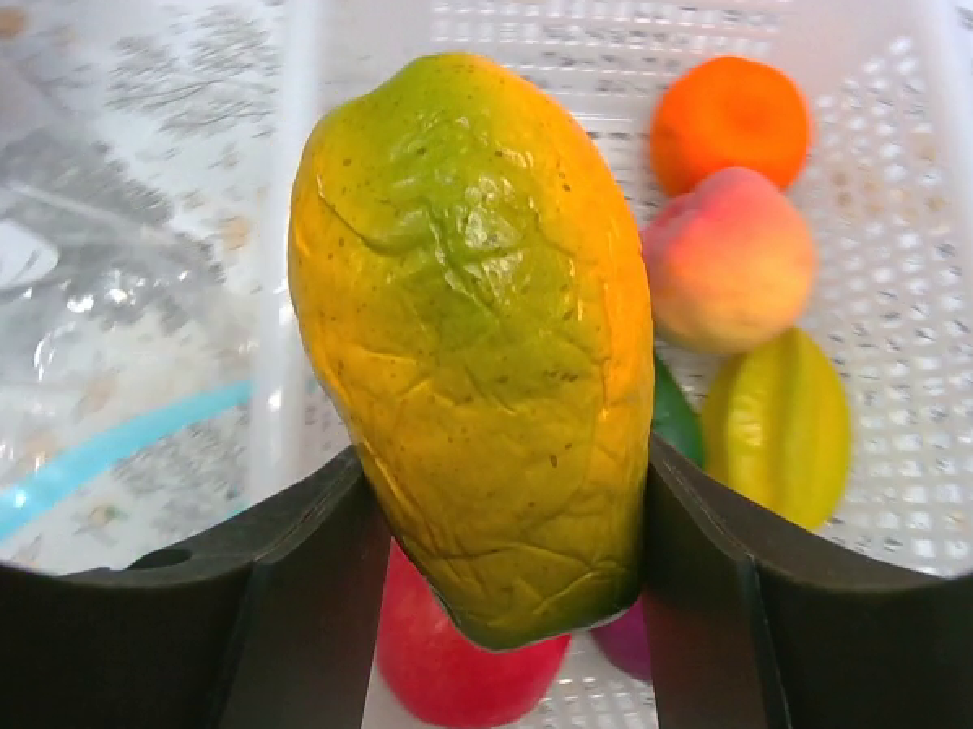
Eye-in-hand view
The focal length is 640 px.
**Question:** How far forward along the tool axis does the white basket at x=918, y=314 sit relative to the gripper's fingertips, in inches? Round it. Just the number.
**Answer:** 6

**Question:** Do we move right or left to line up with the light blue zip strip at x=44, y=487?
**Answer:** left

**Question:** Sideways, where's the white basket at x=918, y=314 compared to the fingertips, in inches? Round it.
**Answer:** 8 right

**Question:** Teleop check — nudging the hand 1in forward, would it still be short of the light blue zip strip at x=44, y=487?
**Answer:** yes

